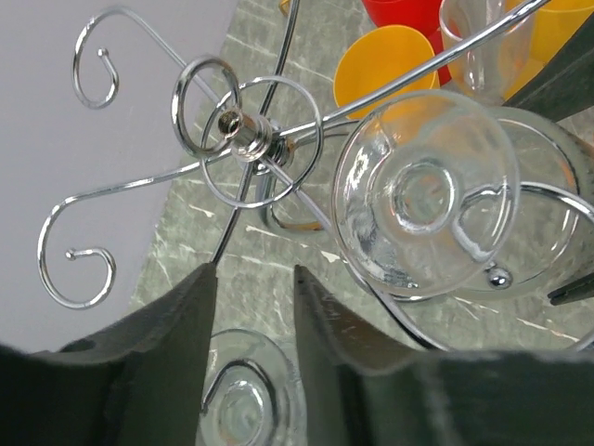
Give an estimate of the distance between the surface at x=439, y=231 and the surface at x=421, y=204. Use centimetres. Answer in JSON.
Answer:
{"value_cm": 0.9}
Give an estimate of the distance between the surface at x=396, y=71 and the surface at x=519, y=305. Use centimetres. Answer in JSON.
Answer:
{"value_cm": 25.0}
Give an estimate of the distance between the surface at x=421, y=140 and the surface at x=23, y=129. Use centimetres. Answer in JSON.
Answer:
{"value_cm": 46.4}
From this vantage point, how far off is the surface at x=421, y=204 in centimetres? Answer in JSON.
Answer:
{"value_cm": 11.2}
